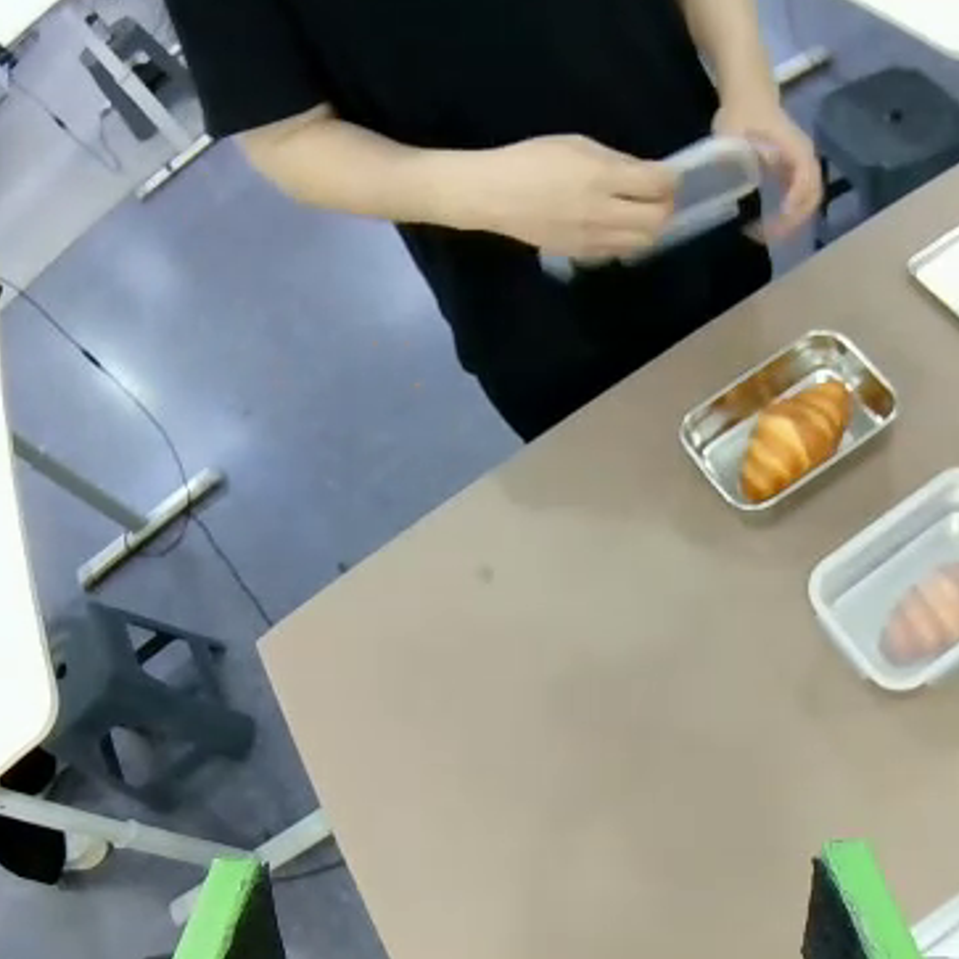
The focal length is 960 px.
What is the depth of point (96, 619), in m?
1.808
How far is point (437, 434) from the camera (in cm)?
217.7
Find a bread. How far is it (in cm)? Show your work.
Location: (801, 429)
Opposite edges: (771, 408), (813, 466)
Size in pixels = √((813 - 771)² + (466 - 408)²) = 72 px
True size ≈ 6.5 cm
Depth = focal length · true size / size in pixels = 960 · 6.5 / 72 = 86.7 cm
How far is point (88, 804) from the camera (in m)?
2.135
